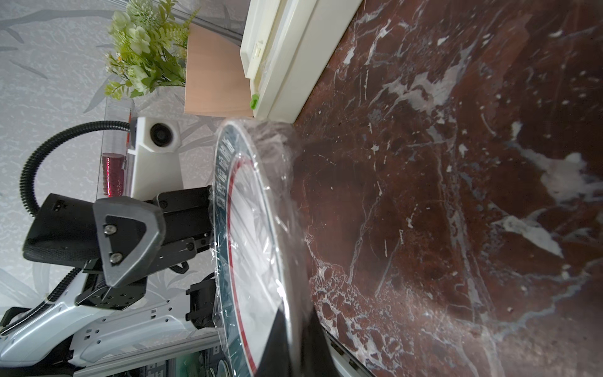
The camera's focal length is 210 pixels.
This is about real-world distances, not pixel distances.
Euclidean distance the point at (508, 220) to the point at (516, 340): 7 centimetres
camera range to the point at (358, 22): 26 centimetres
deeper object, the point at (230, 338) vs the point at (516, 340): The point at (230, 338)
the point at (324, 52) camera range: 29 centimetres
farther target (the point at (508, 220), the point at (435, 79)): The point at (435, 79)
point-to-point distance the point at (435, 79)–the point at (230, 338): 27 centimetres
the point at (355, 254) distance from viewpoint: 25 centimetres
